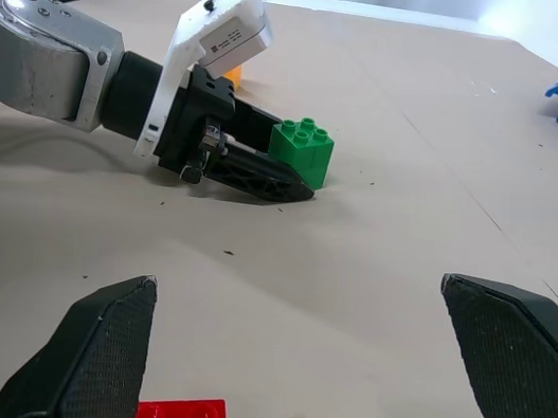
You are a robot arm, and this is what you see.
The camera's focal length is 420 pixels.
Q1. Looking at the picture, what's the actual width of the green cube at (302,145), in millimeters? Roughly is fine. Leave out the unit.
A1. 44

